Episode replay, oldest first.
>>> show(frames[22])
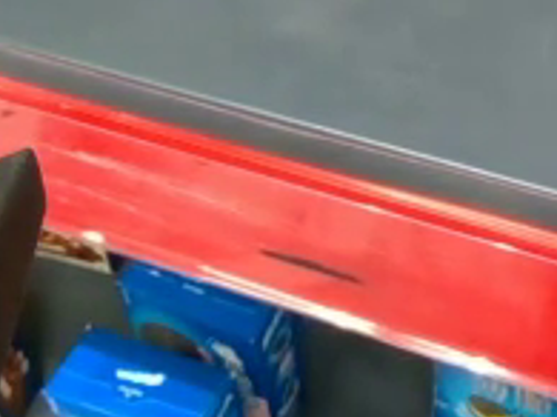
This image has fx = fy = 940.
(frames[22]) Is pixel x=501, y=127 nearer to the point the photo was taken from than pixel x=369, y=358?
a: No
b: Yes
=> b
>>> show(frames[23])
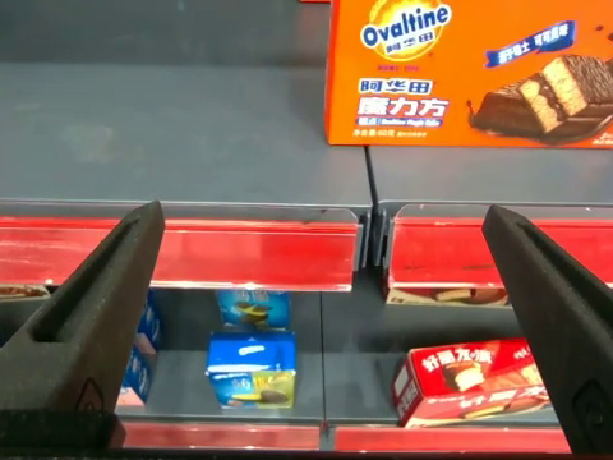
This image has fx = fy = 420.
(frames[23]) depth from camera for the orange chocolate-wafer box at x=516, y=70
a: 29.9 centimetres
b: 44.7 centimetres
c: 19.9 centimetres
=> c
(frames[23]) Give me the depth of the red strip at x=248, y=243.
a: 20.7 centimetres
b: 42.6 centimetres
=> a
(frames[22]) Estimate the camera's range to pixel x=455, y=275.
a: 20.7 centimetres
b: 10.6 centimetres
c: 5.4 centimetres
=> a
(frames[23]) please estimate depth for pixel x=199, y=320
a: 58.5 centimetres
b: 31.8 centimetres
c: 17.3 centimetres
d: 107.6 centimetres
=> a
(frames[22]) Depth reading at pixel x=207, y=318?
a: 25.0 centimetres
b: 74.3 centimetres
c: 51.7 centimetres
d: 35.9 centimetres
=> c
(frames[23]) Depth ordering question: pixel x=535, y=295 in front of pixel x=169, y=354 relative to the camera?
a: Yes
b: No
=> a
